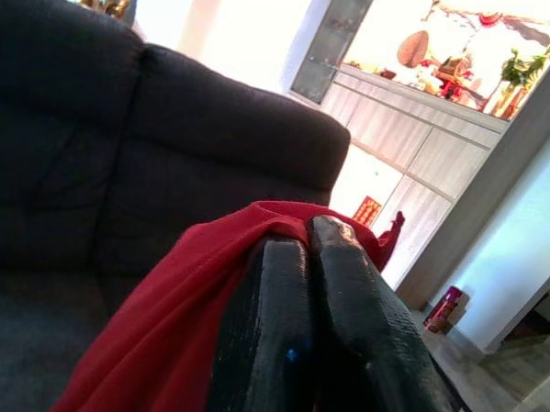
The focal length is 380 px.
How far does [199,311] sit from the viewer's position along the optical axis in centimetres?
9.5

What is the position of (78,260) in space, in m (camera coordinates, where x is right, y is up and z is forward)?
(-0.434, -0.120, 0.815)

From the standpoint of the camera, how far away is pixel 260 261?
2.85 inches

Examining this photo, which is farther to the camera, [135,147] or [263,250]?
[135,147]

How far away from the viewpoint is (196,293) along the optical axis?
0.311 ft

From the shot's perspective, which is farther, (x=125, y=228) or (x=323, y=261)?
(x=125, y=228)

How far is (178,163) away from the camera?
33.74 inches

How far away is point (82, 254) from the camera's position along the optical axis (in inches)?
32.15

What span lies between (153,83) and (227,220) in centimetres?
75.6

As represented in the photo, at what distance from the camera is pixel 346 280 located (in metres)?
0.066

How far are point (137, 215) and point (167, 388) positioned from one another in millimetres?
814

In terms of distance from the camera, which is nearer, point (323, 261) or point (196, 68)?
point (323, 261)

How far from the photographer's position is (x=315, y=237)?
3.27 inches

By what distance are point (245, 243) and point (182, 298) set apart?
22 millimetres

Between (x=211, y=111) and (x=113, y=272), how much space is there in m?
0.435

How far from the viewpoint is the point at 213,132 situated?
86.1cm

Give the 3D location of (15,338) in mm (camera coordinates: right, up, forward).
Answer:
(-411, -209, 582)

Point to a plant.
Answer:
(518,72)
